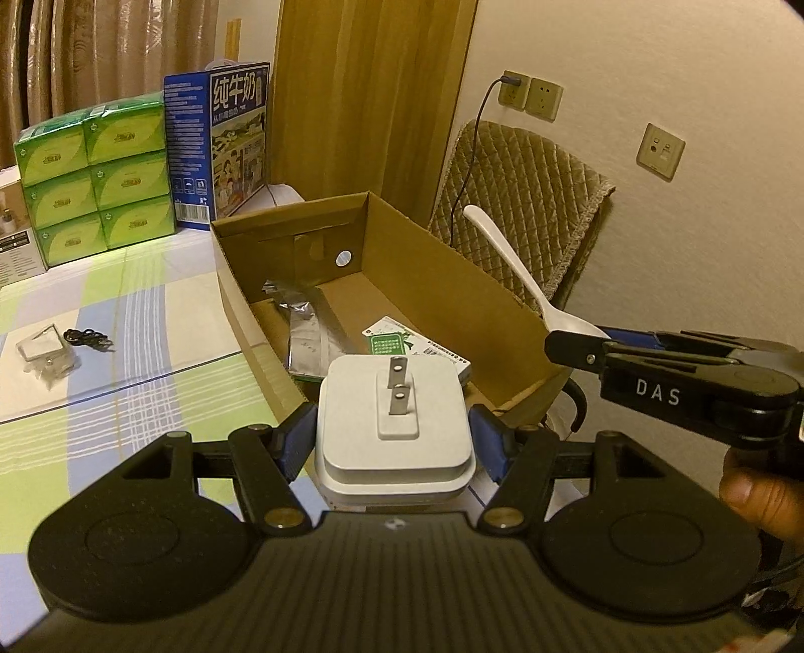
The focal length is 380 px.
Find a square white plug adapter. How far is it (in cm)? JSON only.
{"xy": [395, 438], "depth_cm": 12.5}
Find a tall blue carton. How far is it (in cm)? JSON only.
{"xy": [216, 109], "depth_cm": 47.6}
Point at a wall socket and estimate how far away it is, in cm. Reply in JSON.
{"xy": [660, 150], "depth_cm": 52.5}
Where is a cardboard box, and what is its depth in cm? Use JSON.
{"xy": [400, 273], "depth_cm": 47.5}
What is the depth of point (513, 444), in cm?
10.1
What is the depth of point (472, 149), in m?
0.835
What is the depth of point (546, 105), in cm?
69.4
